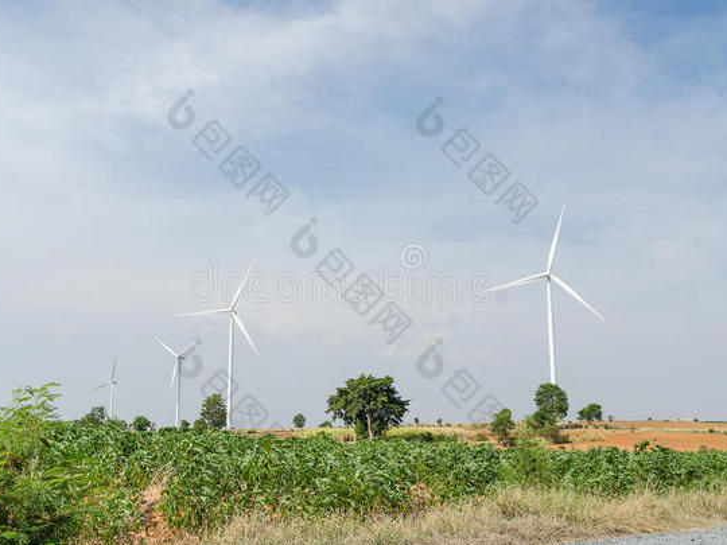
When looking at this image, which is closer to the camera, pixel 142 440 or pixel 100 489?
pixel 100 489

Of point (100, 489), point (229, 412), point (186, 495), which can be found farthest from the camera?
point (229, 412)

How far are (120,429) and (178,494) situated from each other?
420 cm

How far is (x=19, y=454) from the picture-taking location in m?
7.39

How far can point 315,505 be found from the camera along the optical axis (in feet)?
37.4

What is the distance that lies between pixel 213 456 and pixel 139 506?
5.01 feet

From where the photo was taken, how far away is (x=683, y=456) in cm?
2074

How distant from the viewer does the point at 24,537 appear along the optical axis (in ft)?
22.2

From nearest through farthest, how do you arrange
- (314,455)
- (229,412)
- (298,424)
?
(314,455)
(229,412)
(298,424)

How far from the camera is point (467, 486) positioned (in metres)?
14.8

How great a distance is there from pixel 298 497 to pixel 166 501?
93.2 inches

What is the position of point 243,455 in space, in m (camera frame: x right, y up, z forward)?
(-2.34, -3.56, 11.78)

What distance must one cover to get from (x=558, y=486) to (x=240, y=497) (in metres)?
8.79

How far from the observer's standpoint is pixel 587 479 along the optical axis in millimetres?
16741

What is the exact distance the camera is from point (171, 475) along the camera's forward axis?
11.1 metres

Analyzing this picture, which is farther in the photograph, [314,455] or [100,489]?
[314,455]

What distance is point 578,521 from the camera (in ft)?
38.0

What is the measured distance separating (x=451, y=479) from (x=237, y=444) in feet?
17.4

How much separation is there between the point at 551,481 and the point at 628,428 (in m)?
60.4

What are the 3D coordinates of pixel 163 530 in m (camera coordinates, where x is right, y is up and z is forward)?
(-3.45, -4.46, 10.44)

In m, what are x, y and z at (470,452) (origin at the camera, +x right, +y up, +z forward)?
(2.80, -4.74, 16.09)

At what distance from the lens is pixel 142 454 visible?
11714 mm

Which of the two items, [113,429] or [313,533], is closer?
[313,533]
